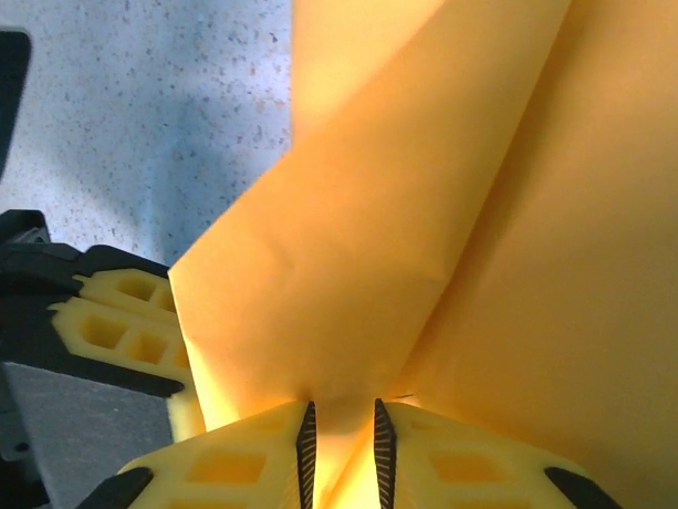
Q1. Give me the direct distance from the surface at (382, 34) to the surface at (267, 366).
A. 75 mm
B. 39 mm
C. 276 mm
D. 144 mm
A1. A

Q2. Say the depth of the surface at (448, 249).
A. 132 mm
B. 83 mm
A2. B

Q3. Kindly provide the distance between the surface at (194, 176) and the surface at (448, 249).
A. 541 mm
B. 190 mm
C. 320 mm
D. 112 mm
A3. D

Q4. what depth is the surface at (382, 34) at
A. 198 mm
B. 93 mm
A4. B

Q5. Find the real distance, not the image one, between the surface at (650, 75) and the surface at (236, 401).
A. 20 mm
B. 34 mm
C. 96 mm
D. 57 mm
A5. C

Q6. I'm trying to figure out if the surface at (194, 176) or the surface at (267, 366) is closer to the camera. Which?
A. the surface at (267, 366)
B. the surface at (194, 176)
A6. A

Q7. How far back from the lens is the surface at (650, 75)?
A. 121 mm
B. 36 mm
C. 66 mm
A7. C

